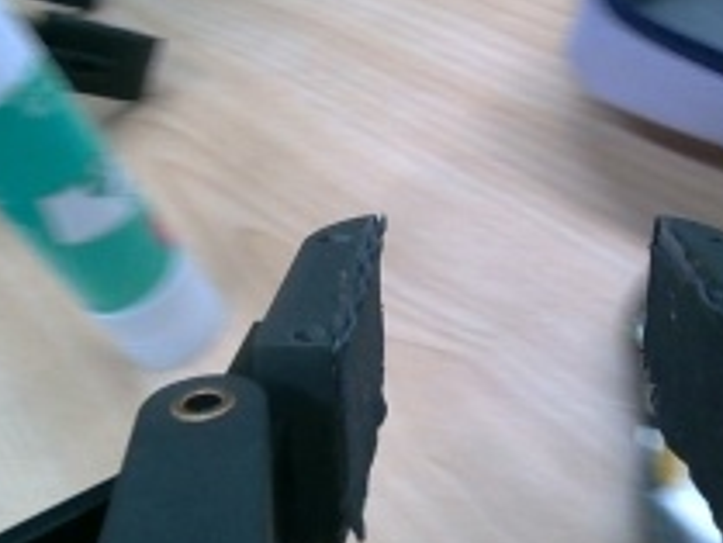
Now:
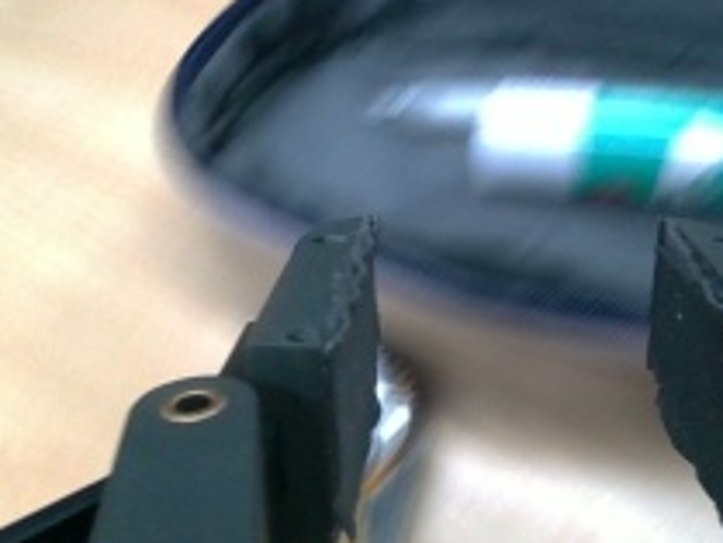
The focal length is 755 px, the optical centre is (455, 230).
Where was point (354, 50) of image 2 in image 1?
out of view
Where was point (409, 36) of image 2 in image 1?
out of view
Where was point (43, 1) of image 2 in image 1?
out of view
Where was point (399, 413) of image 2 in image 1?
out of view
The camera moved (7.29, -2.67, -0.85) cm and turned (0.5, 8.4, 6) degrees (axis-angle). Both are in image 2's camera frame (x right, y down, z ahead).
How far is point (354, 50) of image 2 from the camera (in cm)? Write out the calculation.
Same point in image 1: out of view, so can't triangulate
Estimated depth ≈ 25.0 cm
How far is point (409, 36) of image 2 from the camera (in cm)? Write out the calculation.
Same point in image 1: out of view, so can't triangulate
Estimated depth ≈ 25.0 cm
